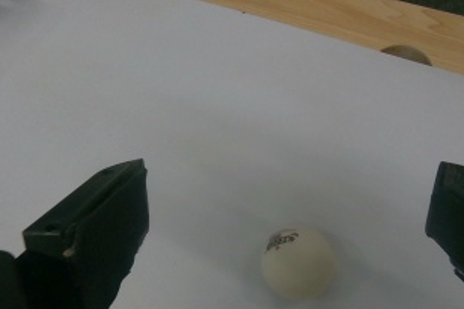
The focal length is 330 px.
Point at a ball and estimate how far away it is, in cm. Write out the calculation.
Position in the image: (297, 264)
Edges: (261, 263), (336, 263)
Size in the image = 336 − 261 = 75 px
Actual size ≈ 4.0 cm
Depth = focal length × actual size ÷ size in the image = 330 × 4.0 ÷ 75 = 17.6 cm
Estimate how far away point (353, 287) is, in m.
0.197
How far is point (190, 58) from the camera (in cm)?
28.9
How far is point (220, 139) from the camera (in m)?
0.249
